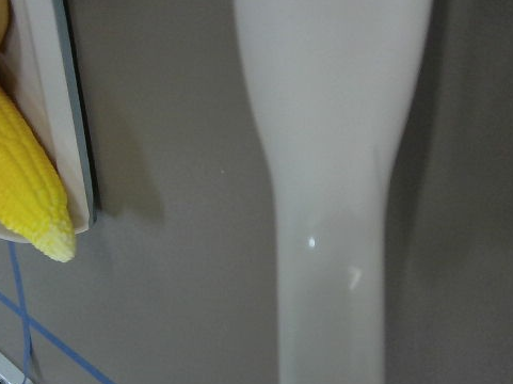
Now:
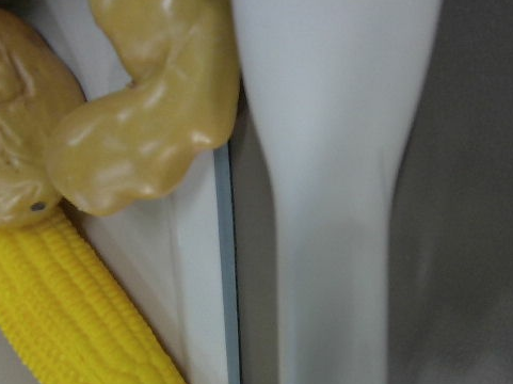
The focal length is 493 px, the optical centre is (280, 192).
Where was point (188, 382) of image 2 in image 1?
[54, 165]
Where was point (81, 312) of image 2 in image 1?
out of view
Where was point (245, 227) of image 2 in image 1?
[75, 25]
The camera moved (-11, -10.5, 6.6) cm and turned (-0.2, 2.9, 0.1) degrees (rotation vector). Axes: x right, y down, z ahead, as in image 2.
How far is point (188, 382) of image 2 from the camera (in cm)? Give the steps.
Same point in image 1: (54, 165)
Lens distortion: small
Without the rotation = (54, 165) rotated by (0.2, -2.9, -0.1) degrees = (23, 163)
Disparity in y = 163 - 382 = -219 px
Pixels from centre = 163 - 192 = -29 px
Depth = (focal length * move down - pixels from centre * move ahead) / disparity = (493 * (-10.5) - (-29) * 6.6) / (-219) = (-5176.5 - (-191.4)) / (-219) = -4985.1 / (-219) = 22.8 cm
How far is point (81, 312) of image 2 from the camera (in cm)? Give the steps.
Same point in image 1: out of view, so can't triangulate
Depth by eye ≈ 21.1 cm
